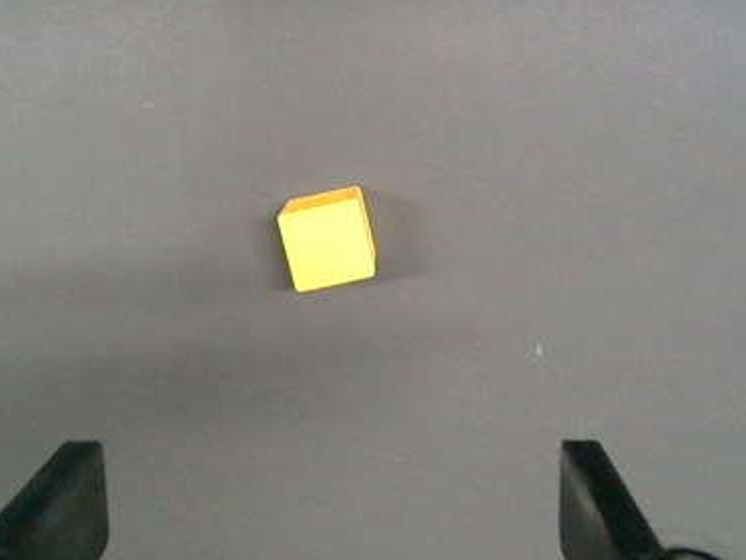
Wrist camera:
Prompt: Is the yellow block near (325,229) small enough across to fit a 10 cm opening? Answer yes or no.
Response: Yes

